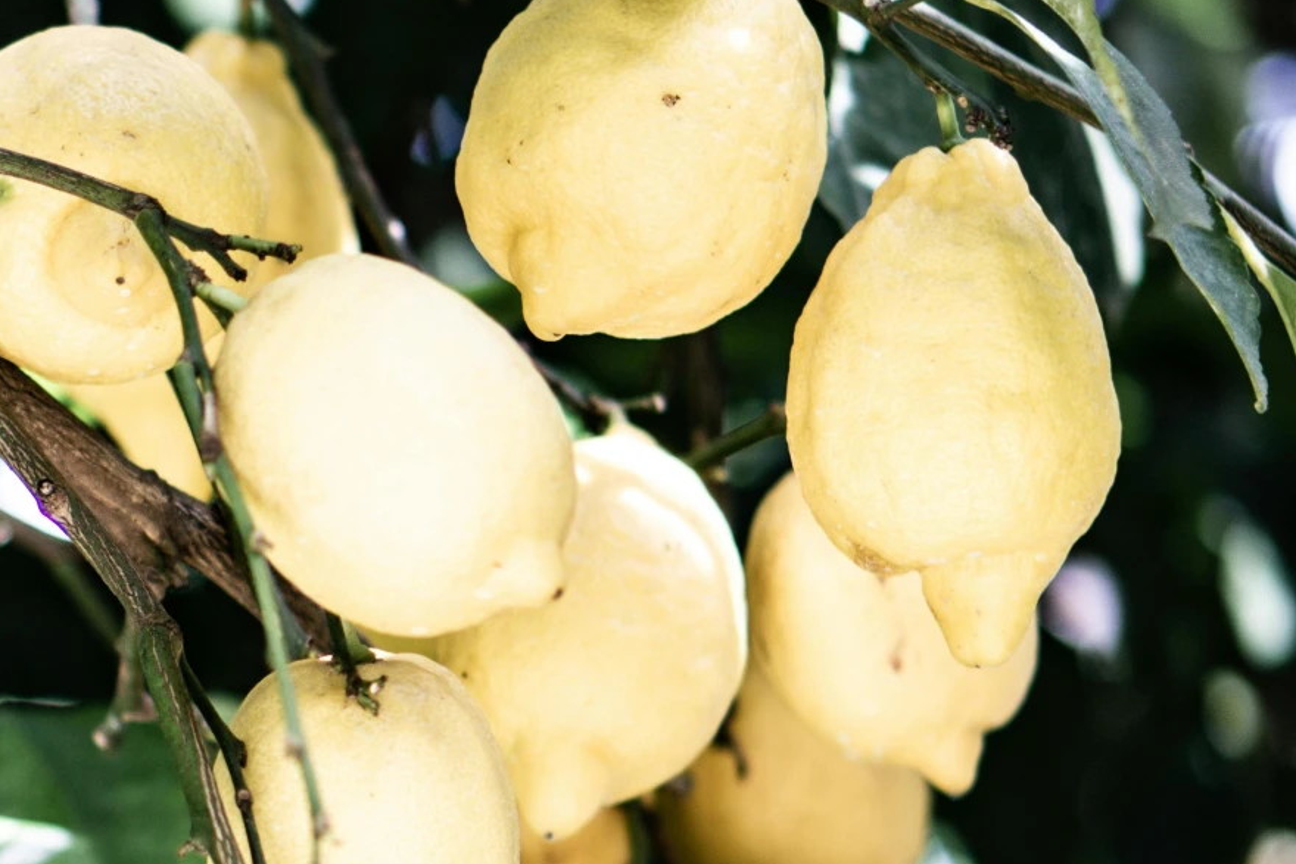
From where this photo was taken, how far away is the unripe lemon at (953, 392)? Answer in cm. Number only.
69.5
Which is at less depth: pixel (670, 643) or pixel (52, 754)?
pixel (670, 643)
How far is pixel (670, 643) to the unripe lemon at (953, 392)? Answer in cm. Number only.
9.1
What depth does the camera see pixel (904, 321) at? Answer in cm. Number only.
70.1
